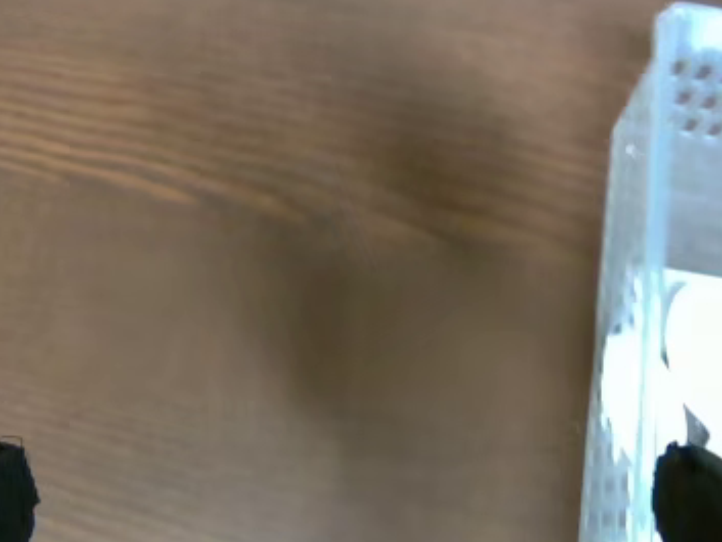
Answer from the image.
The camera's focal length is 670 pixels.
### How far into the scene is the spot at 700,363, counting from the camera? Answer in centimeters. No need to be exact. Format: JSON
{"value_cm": 34}

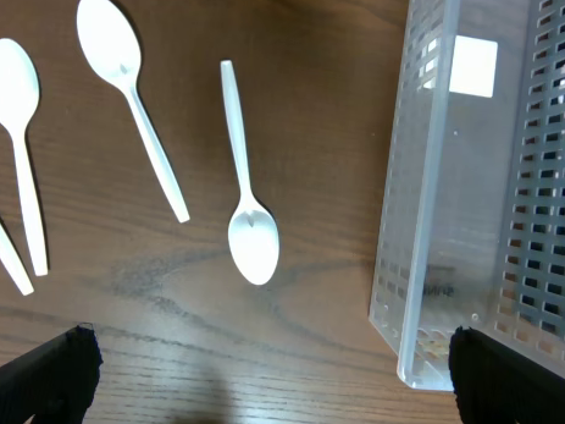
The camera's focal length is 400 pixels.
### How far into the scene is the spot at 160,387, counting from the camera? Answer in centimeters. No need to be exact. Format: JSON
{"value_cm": 30}

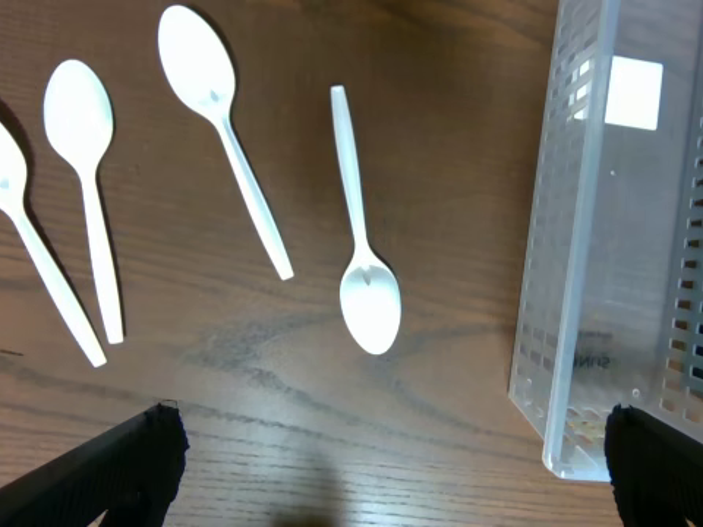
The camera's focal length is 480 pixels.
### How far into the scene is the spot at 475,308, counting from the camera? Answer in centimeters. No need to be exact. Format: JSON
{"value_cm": 31}

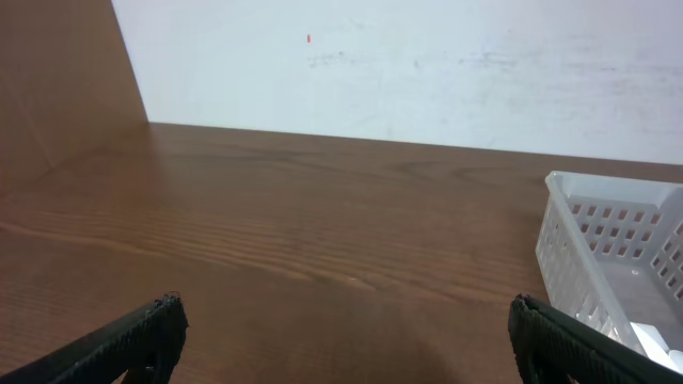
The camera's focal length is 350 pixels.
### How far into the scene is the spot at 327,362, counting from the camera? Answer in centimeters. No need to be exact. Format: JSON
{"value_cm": 27}

